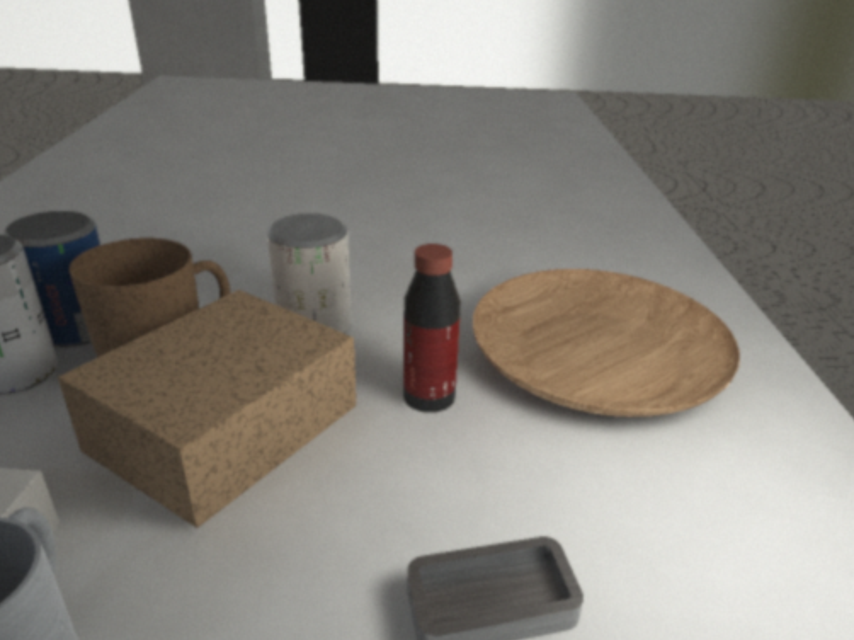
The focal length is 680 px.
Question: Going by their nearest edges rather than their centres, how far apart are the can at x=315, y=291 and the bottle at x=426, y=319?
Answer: 10.3 cm

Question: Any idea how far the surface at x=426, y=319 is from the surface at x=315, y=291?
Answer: 14.7 cm

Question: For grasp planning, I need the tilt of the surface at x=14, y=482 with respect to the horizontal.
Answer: 0°

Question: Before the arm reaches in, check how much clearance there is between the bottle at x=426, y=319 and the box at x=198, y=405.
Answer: 4.2 cm

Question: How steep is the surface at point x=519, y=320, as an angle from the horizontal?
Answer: 18°

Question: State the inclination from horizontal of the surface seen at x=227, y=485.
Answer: 90°

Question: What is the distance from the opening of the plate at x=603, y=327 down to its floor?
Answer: 2.9 cm

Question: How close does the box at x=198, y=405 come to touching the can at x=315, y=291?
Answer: 3.8 cm

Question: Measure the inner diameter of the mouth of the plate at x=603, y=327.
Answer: 25.3 cm

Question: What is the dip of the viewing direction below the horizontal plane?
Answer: 31°

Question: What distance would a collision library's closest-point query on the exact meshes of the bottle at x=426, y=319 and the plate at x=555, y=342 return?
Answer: 3.2 cm

